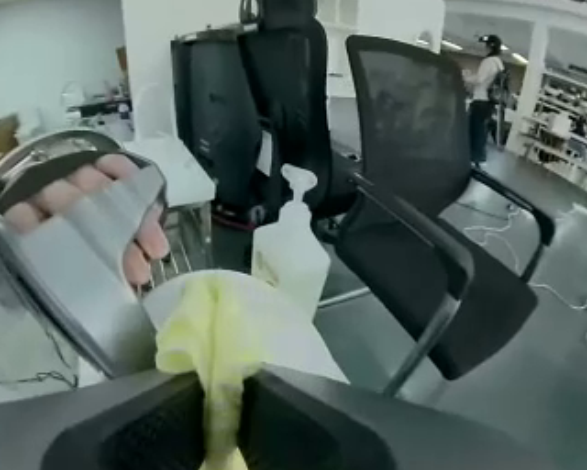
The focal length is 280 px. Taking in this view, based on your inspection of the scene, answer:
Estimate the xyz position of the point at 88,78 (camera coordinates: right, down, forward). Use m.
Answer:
(-2.868, -2.329, 2.956)

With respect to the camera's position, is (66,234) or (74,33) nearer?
(66,234)

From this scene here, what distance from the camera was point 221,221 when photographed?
4.886ft

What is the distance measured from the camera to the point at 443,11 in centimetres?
295.1

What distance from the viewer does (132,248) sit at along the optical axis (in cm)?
10.9

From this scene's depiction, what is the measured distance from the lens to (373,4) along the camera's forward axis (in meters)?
2.361

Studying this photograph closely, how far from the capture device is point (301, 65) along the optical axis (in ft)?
2.231

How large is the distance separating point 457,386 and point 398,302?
2.190 feet

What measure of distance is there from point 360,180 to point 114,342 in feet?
2.059

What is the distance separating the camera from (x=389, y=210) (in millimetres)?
566

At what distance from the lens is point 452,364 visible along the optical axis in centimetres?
51.9

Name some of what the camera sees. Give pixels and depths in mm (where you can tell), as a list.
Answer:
- plate [277,329]
- bunched yellow cloth [210,340]: 94 mm

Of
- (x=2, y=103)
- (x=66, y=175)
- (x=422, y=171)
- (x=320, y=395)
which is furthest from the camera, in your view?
(x=2, y=103)

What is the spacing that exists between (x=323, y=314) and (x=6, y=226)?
46.67 inches

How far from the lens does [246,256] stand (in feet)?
4.522

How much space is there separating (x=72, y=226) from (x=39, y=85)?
4.781m

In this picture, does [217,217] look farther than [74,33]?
No

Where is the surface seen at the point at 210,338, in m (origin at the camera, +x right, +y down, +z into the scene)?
(-0.029, 0.038, 0.095)
